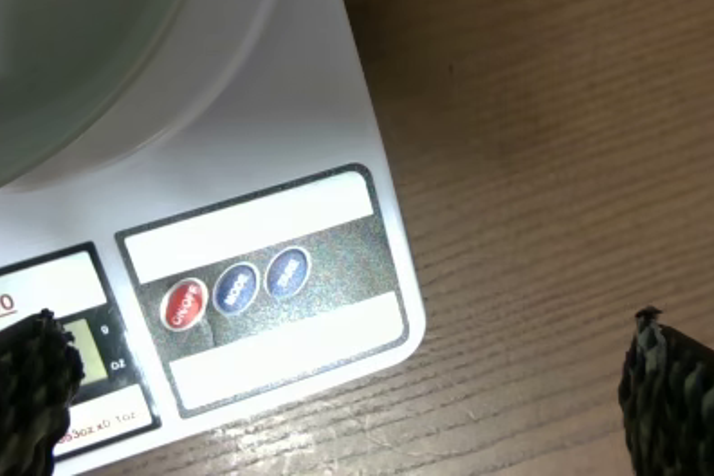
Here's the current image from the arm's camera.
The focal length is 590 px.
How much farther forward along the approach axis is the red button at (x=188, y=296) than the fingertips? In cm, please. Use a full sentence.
Counting only the direction the gripper points, the red button at (x=188, y=296) is ahead of the jaw tips by 5.2 cm.

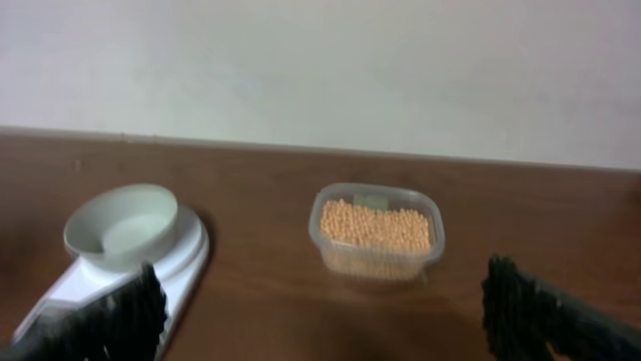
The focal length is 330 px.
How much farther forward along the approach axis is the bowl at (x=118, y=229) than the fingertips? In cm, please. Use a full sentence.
Counting only the direction the gripper points, the bowl at (x=118, y=229) is ahead of the jaw tips by 27.9 cm.

